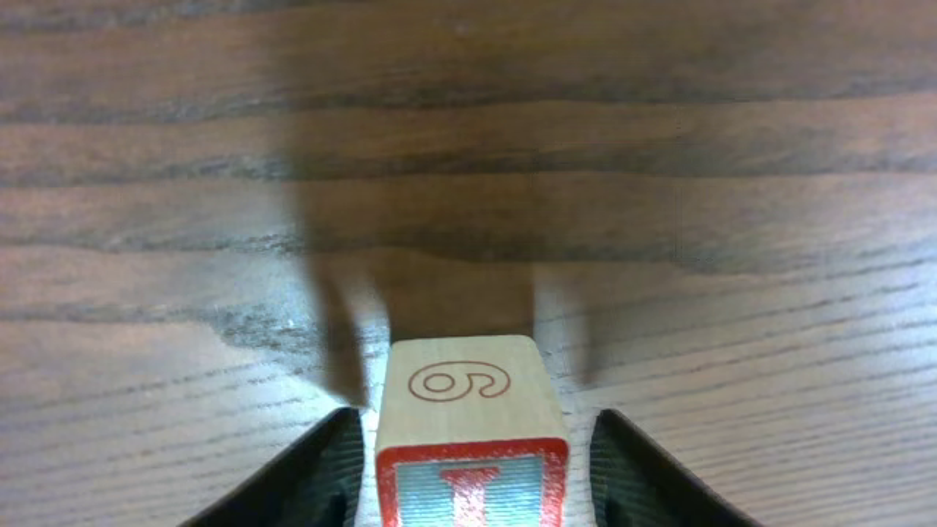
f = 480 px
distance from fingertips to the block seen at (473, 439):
2.7 cm
